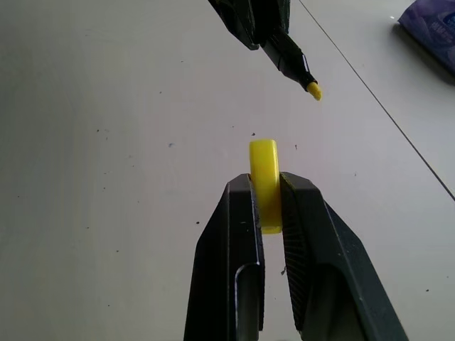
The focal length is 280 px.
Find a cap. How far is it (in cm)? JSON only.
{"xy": [264, 172], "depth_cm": 9.6}
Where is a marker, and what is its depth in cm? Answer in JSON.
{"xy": [291, 65], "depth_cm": 12.9}
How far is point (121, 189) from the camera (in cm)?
19.9
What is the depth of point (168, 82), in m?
0.26
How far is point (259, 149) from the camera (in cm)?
10.0
